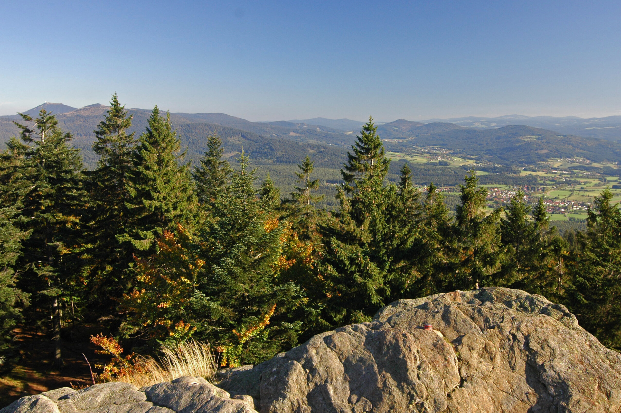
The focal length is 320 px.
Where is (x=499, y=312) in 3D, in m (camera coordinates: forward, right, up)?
(7.25, 4.25, -2.38)

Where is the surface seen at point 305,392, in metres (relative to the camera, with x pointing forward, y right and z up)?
(5.80, -0.09, -3.38)

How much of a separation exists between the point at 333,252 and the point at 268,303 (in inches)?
153

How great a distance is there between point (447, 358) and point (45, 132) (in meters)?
32.1

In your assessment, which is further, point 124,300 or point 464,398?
point 124,300

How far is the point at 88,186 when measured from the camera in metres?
22.0

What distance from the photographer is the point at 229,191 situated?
1369 centimetres

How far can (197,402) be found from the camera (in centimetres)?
523

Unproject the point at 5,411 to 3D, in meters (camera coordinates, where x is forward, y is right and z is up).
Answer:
(4.97, -4.79, -3.22)

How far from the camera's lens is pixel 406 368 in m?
5.85

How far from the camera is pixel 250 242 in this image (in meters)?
12.4

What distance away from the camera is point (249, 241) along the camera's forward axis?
12.3 meters

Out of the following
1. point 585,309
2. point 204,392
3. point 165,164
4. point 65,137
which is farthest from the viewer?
point 65,137

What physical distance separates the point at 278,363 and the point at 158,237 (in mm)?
15680

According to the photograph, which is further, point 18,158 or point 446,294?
point 18,158

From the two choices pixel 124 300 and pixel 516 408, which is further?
pixel 124 300

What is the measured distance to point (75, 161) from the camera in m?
33.0

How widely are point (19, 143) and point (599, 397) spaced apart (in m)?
33.4

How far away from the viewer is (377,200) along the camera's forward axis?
54.4 feet

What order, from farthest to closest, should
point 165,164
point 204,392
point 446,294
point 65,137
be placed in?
point 65,137, point 165,164, point 446,294, point 204,392

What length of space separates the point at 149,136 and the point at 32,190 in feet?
24.7

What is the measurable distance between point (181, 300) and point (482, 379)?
1117 centimetres

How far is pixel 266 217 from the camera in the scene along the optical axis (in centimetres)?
1426
